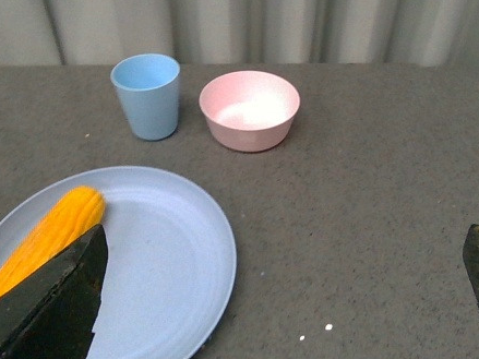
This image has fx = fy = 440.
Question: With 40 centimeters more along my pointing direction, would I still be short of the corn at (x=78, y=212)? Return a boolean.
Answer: False

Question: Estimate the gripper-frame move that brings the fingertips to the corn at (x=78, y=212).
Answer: 6.2 inches left; 7.2 inches down; 9.0 inches forward.

